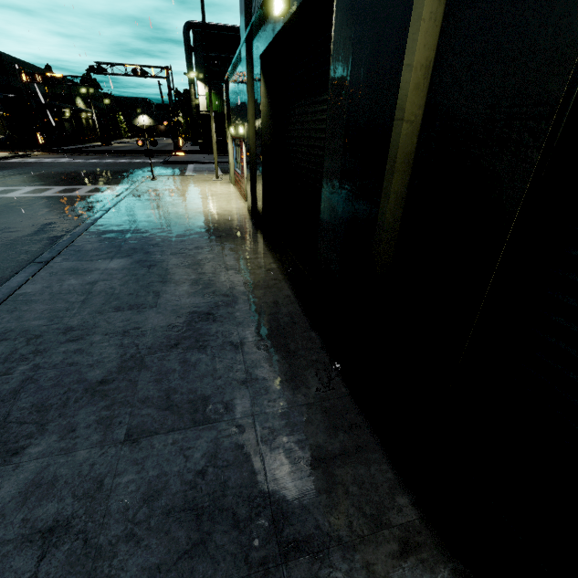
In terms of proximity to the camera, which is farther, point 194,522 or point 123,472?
point 123,472

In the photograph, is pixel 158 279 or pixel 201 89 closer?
pixel 158 279

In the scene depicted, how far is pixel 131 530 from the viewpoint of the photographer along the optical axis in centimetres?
216

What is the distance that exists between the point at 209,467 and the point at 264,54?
881 cm

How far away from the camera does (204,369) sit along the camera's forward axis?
366 centimetres

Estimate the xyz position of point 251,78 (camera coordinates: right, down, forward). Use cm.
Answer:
(-110, -606, 847)

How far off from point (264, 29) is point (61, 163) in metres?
29.4

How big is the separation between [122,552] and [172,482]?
1.66ft

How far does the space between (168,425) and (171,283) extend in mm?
3322

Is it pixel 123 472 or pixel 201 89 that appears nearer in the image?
pixel 123 472

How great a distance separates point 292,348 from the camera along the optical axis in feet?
13.3

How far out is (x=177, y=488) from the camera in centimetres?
243

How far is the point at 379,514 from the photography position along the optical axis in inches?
90.4

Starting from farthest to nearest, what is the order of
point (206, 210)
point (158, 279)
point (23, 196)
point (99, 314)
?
point (23, 196), point (206, 210), point (158, 279), point (99, 314)

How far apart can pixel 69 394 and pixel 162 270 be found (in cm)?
335

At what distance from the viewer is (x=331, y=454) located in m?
2.72

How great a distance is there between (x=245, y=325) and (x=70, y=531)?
2.82 meters

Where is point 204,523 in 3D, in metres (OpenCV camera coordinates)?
(-0.65, 1.79, 2.21)

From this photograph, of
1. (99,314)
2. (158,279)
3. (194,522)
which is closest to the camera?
(194,522)

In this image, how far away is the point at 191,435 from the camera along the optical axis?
9.38 ft

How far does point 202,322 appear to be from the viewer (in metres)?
4.55

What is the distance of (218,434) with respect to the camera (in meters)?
2.87

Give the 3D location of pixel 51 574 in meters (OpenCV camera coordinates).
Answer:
(-1.58, 1.90, 1.93)
